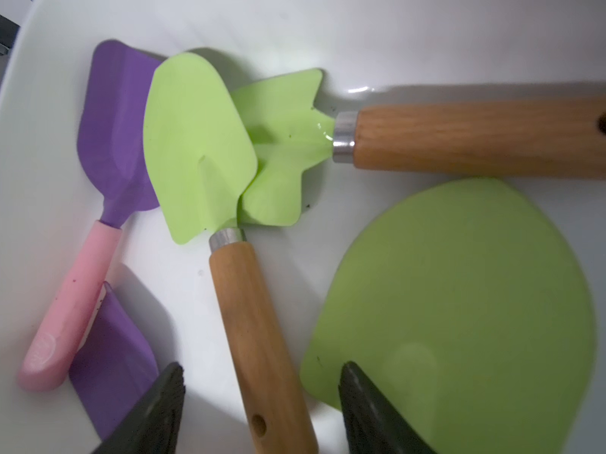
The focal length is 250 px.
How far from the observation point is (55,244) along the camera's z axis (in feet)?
0.440

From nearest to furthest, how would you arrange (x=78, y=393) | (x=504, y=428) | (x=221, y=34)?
(x=504, y=428), (x=221, y=34), (x=78, y=393)

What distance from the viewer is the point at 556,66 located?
0.089 m

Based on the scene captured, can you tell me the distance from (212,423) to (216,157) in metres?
0.122

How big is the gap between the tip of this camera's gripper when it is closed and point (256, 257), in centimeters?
4.3

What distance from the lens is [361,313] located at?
102 millimetres

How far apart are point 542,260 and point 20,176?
0.760 feet

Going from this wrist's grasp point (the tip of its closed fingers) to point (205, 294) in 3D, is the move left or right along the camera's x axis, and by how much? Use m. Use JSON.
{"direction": "left", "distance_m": 0.040}

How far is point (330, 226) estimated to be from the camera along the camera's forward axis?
11.3 centimetres

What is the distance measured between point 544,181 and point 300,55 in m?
0.098

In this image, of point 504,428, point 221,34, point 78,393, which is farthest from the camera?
point 78,393

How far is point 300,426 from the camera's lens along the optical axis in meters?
0.089

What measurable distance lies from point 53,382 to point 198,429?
97mm

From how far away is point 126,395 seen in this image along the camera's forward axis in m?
0.131

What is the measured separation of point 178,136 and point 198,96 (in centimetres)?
2.2

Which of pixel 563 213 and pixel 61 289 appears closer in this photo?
pixel 563 213

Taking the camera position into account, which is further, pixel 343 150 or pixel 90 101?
pixel 90 101

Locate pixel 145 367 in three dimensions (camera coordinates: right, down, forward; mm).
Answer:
(-87, 73, 128)

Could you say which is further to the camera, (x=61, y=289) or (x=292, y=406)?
(x=61, y=289)

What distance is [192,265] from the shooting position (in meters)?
0.138

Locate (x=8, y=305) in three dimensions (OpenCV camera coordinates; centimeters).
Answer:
(-16.8, 4.2, 12.1)

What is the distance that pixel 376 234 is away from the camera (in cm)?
10.5

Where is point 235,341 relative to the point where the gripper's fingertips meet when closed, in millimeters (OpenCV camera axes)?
(-13, -10, 2)

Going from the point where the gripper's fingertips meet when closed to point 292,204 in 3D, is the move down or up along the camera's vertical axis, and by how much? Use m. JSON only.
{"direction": "up", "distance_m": 0.060}

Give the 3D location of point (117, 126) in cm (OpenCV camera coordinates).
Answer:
(-10.9, -5.5, 13.5)

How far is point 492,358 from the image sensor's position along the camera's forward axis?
0.090 m

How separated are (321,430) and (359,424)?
0.107 ft
